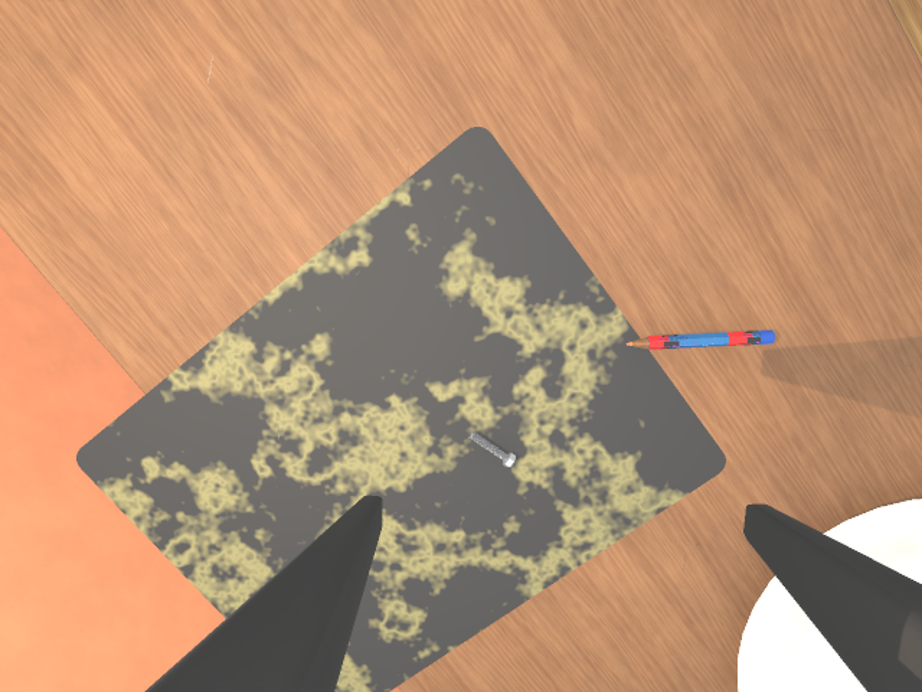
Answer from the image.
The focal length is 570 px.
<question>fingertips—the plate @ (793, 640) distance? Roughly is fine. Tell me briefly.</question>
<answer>The plate @ (793, 640) lies roughly 42 cm from the fingertips.</answer>
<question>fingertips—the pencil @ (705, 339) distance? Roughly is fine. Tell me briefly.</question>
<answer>The pencil @ (705, 339) lies roughly 29 cm from the fingertips.</answer>
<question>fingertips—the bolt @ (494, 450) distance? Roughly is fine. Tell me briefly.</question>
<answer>The bolt @ (494, 450) lies roughly 27 cm from the fingertips.</answer>
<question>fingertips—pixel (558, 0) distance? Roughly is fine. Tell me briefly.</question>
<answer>Pixel (558, 0) lies roughly 33 cm from the fingertips.</answer>
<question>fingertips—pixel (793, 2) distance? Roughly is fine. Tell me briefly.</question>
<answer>Pixel (793, 2) lies roughly 37 cm from the fingertips.</answer>
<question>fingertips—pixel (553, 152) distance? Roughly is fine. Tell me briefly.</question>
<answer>Pixel (553, 152) lies roughly 29 cm from the fingertips.</answer>
